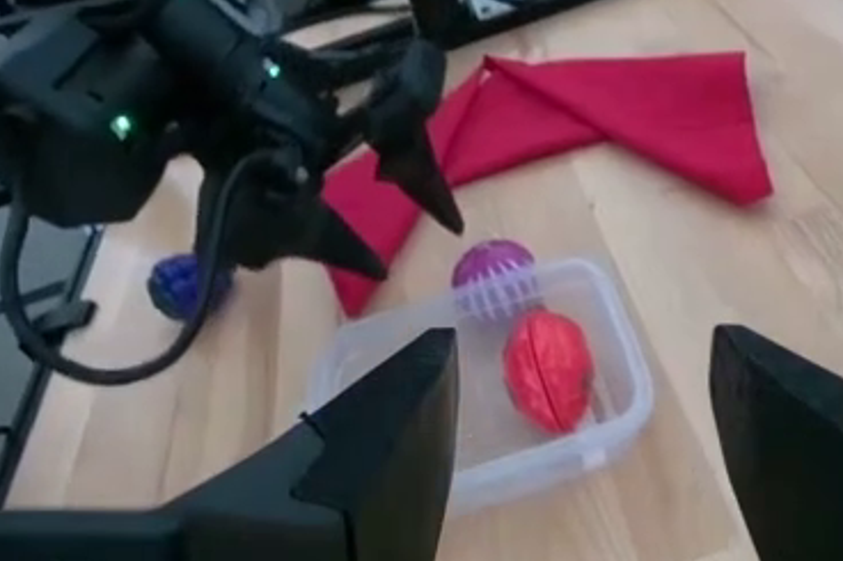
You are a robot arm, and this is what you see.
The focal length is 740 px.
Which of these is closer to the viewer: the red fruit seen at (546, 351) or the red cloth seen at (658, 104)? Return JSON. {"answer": "red fruit"}
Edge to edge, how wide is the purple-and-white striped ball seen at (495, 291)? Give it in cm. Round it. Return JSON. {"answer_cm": 5}
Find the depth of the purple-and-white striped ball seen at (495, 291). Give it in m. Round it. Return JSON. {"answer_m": 0.43}
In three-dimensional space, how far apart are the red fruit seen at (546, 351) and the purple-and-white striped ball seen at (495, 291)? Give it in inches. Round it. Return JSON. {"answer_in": 2}
